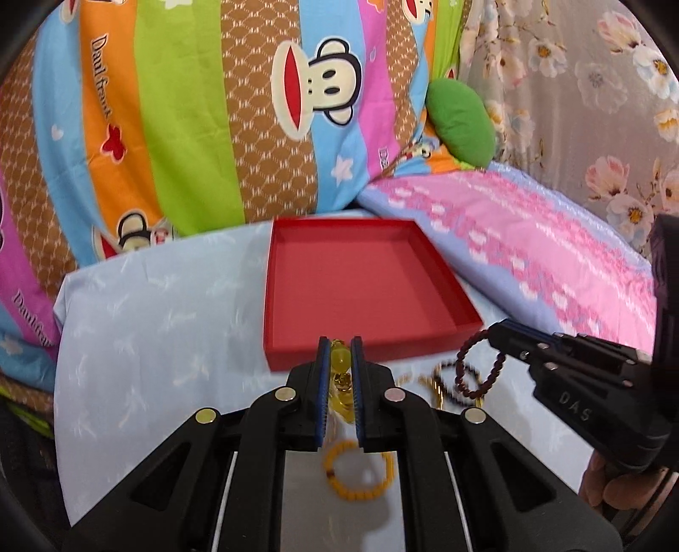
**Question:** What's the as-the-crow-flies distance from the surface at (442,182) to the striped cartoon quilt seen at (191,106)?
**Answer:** roughly 60.3 cm

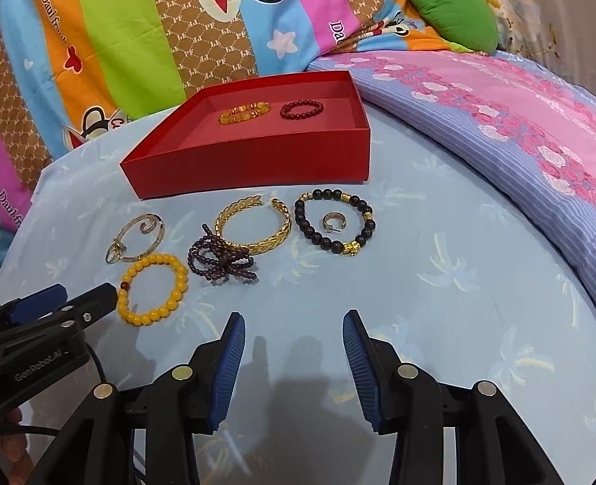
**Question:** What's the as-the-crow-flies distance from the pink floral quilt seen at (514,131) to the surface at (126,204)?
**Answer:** roughly 45.4 cm

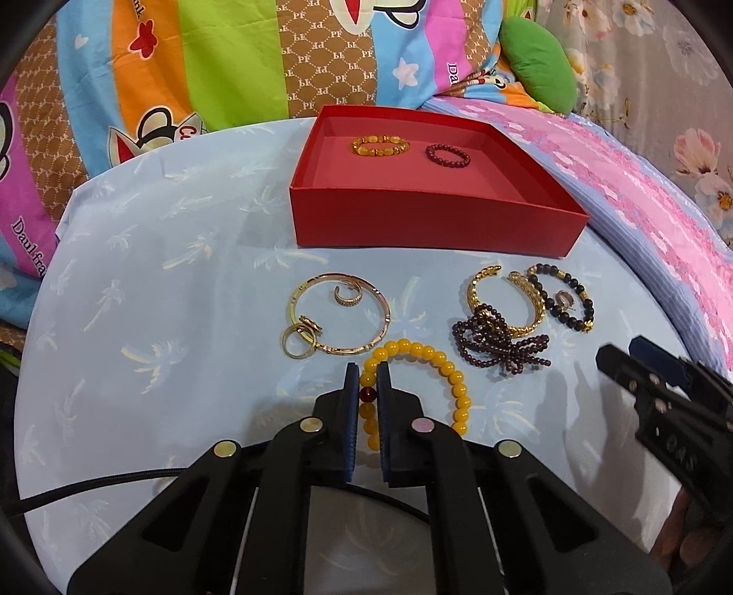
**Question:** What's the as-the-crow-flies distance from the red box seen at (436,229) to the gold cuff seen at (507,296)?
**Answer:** roughly 7.1 cm

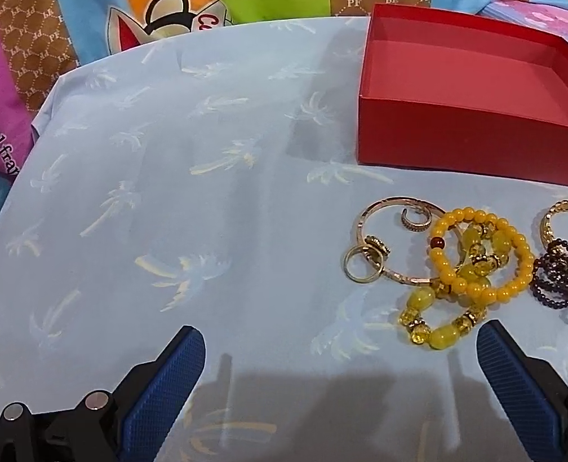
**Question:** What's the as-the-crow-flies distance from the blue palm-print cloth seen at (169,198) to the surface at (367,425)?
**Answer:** roughly 18.1 cm

